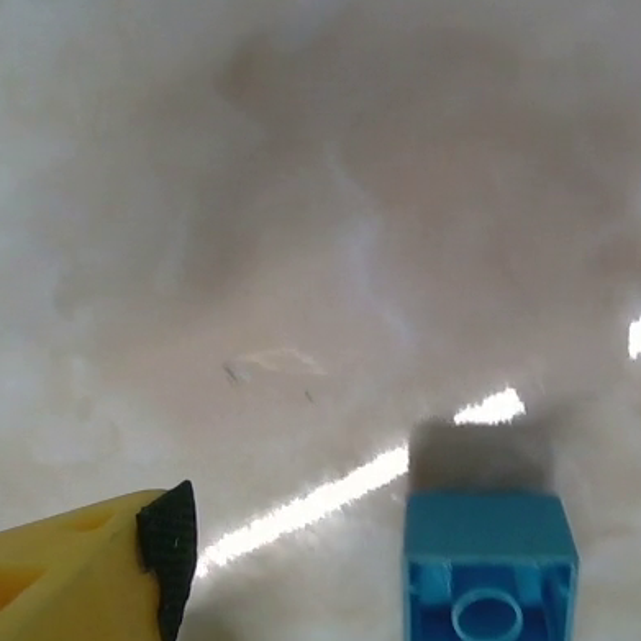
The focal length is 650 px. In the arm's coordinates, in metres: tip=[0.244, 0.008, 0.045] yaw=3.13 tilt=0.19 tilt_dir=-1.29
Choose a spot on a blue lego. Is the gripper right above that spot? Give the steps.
Blue lego: pixel (490, 558)
Going straight down, the gripper lands at: (429, 399)
Offset right in the image ≈ 0.011 m
Offset up in the image ≈ -0.021 m
Image right, in the arm's axes = (cos(yaw), sin(yaw)) = (cos(3.13), sin(3.13)) = (-1.000, 0.012)
Image up, in the arm's axes = (-sin(yaw), cos(yaw)) = (-0.012, -1.000)
Move = offset right × image right + offset up × image up = 0.011 × (-1.000, 0.012) + (-0.021) × (-0.012, -1.000) = (-0.011, 0.021) m
New position = tip + move = (0.244, 0.008) + (-0.011, 0.021) = (0.233, 0.029) m
Distance to move = √((-0.011)² + 0.021²) = 0.024 m
Lined up (within 0.02 m)? 0.024 ≥ 0.02, so no
